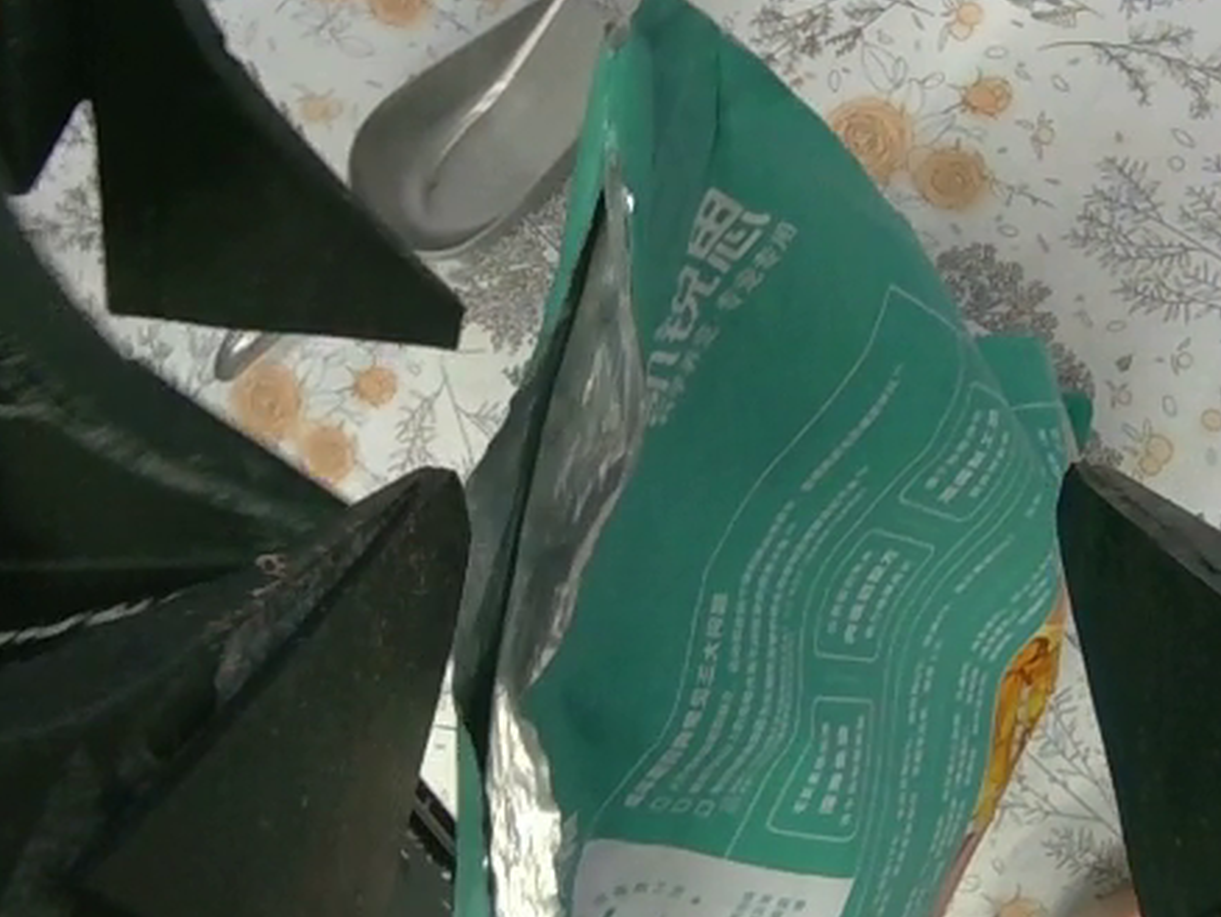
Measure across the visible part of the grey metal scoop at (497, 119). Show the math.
Actual size ≈ 7.5 cm
Opposite edges: (452, 55), (548, 192)
Size in the image = √((548 - 452)² + (192 - 55)²) = 167 px
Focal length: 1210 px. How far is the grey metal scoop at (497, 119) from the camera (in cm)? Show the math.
Depth = focal length × actual size / size in the image = 1210 × 7.5 / 167 = 54.3 cm
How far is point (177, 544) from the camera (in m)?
0.177
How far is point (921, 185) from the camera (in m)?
0.521
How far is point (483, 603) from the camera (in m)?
0.149
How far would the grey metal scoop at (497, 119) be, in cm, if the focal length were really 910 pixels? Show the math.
Depth = focal length × actual size / size in the image = 910 × 7.5 / 167 = 40.9 cm
